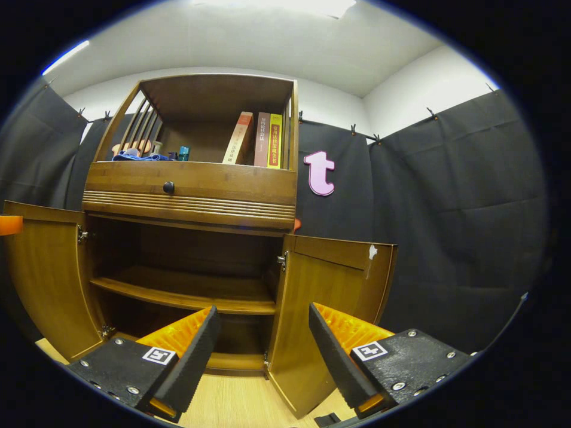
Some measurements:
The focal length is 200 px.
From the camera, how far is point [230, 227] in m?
0.398 metres
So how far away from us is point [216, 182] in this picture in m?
0.393 metres
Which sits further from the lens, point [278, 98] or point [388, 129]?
point [388, 129]
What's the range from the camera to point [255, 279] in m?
0.740 metres
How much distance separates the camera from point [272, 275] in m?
0.594 metres
